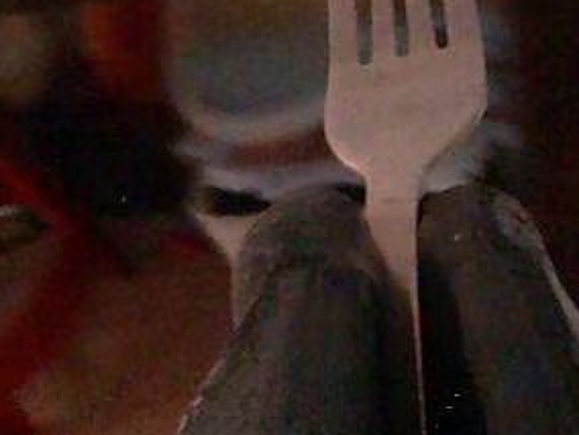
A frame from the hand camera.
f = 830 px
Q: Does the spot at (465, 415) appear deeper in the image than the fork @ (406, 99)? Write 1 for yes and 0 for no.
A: 0
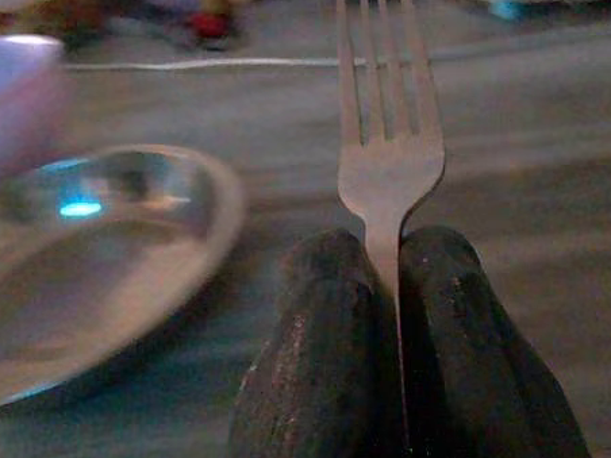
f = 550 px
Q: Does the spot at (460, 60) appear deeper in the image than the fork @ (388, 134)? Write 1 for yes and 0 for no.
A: 1
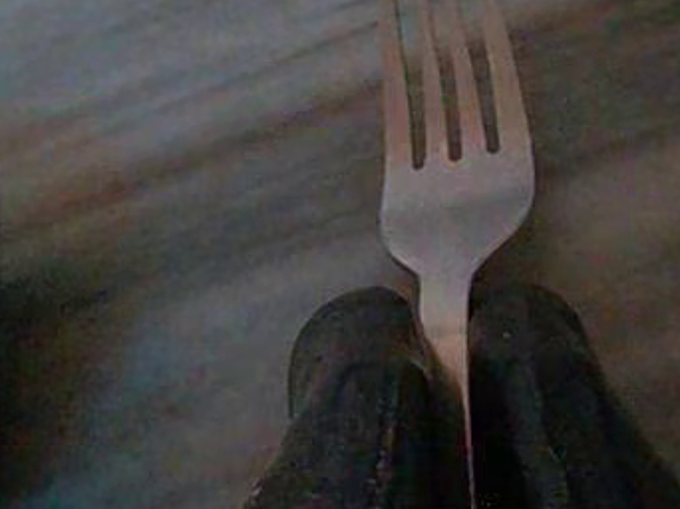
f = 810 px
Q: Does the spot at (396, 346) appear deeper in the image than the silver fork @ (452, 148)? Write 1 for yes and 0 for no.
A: 0
